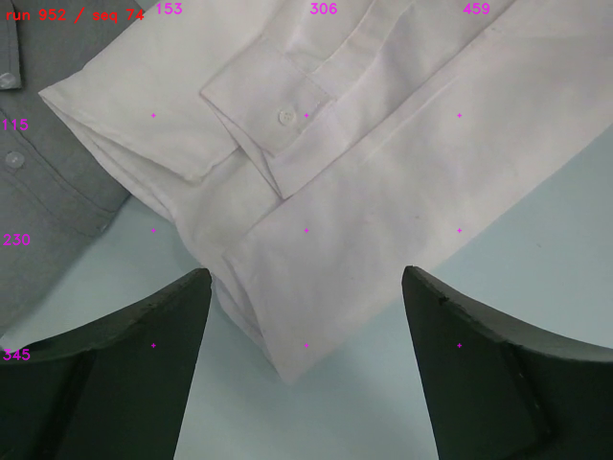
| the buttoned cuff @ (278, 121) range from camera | 9.7 inches |
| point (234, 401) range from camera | 10.7 inches |
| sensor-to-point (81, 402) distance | 2.6 inches |
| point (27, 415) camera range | 2.2 inches |
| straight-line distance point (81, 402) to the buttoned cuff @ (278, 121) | 8.3 inches |
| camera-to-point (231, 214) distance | 10.1 inches |
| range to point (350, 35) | 9.5 inches |
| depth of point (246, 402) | 10.6 inches |
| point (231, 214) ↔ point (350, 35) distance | 5.5 inches |
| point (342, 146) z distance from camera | 9.5 inches |
